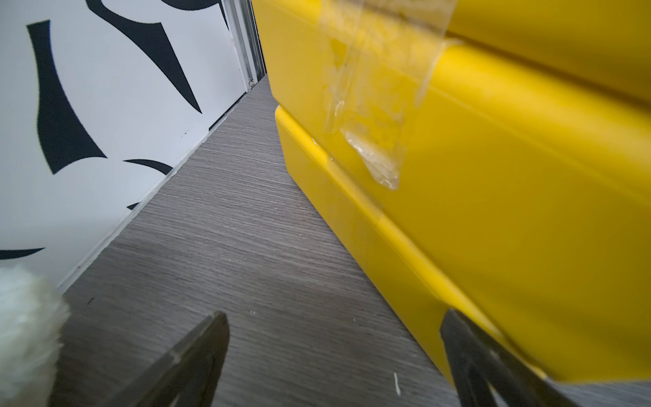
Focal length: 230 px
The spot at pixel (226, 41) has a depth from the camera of 38 centimetres.
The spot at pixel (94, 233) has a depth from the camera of 25 centimetres.
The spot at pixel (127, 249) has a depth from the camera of 19 centimetres.
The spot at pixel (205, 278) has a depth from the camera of 17 centimetres.
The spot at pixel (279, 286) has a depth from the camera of 17 centimetres.
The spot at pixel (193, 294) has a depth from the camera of 17 centimetres.
